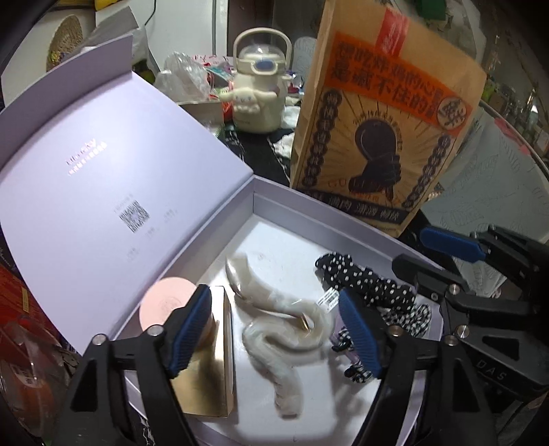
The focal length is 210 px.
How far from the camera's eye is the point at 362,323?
8.1 centimetres

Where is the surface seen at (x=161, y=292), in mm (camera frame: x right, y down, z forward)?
(-75, 40, 122)

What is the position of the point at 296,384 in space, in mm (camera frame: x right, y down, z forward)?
(19, 126, 141)

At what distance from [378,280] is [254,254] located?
121 mm

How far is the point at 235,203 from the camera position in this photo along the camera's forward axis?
0.191 metres

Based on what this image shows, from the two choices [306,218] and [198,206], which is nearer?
[198,206]

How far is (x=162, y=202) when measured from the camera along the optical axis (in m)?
0.147

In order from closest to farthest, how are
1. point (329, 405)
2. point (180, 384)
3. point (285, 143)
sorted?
point (180, 384)
point (329, 405)
point (285, 143)

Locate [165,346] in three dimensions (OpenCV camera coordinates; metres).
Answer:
(-0.042, 0.044, 0.065)

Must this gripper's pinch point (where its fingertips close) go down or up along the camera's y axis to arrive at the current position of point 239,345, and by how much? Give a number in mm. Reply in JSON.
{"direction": "down", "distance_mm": 62}

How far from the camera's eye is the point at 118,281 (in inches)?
4.53

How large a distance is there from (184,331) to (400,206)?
227mm

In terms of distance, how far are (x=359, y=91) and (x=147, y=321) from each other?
218 mm

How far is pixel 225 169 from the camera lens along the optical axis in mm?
185

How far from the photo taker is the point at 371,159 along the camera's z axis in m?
0.167

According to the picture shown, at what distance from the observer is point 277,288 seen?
0.193 metres

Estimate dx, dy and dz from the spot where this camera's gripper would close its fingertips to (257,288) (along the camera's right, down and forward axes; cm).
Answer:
(-1.2, 0.8, 2.6)

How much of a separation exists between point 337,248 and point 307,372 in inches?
4.97

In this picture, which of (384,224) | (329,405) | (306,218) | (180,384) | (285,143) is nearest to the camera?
(180,384)

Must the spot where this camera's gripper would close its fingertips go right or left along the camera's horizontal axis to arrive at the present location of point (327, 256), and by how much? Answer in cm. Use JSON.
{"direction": "right", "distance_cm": 5.0}

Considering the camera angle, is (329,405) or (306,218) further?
(306,218)

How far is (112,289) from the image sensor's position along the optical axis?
0.111 metres

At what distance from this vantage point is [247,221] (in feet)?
0.769

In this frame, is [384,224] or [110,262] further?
[384,224]

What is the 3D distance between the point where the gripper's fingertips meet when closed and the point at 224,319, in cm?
4.7

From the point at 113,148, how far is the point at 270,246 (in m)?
0.183

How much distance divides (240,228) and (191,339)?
0.156 metres
